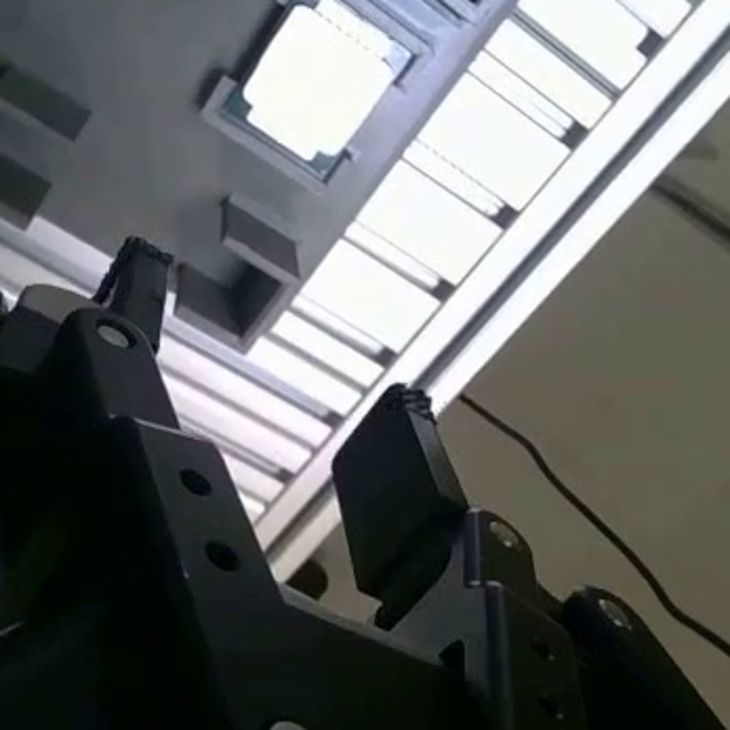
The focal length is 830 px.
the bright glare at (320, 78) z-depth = 28.9 cm.
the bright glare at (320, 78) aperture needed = 4.2 cm.
